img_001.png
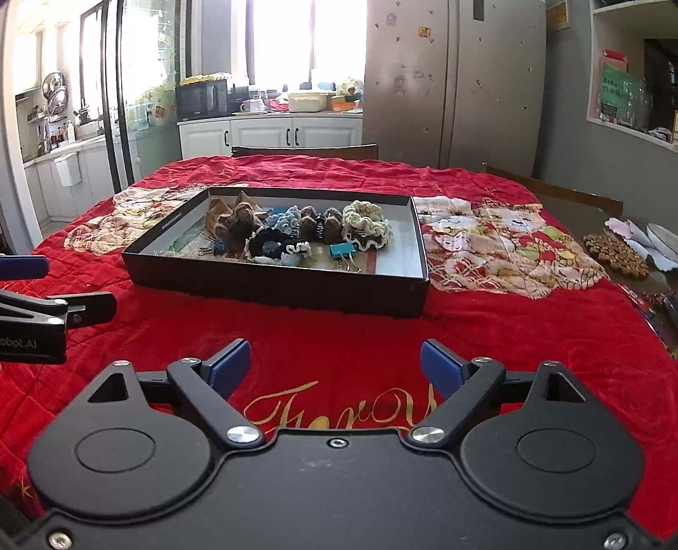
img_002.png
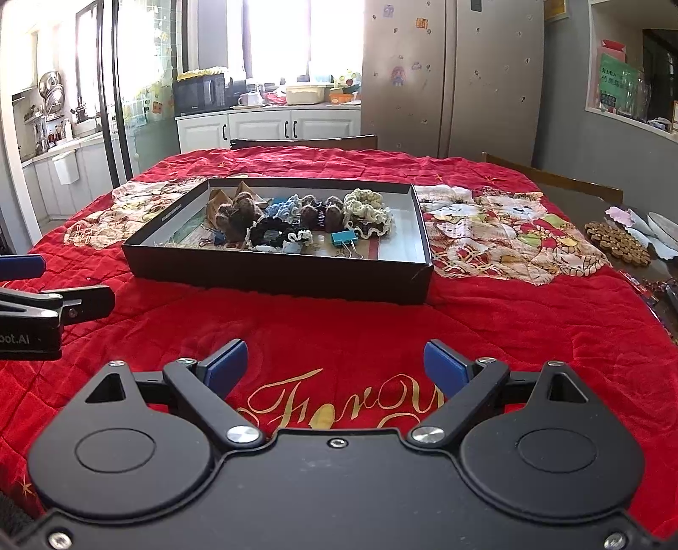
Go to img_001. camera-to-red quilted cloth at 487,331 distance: 0.8 ft
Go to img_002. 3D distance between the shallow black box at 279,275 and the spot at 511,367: 0.7 ft
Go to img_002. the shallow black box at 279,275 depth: 0.9 ft
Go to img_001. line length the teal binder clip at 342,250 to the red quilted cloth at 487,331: 0.6 ft
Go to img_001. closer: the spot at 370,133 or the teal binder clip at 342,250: The teal binder clip at 342,250
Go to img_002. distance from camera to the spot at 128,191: 1.8 ft
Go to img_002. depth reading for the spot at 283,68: 6.7 ft
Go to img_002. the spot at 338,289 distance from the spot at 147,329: 0.6 ft
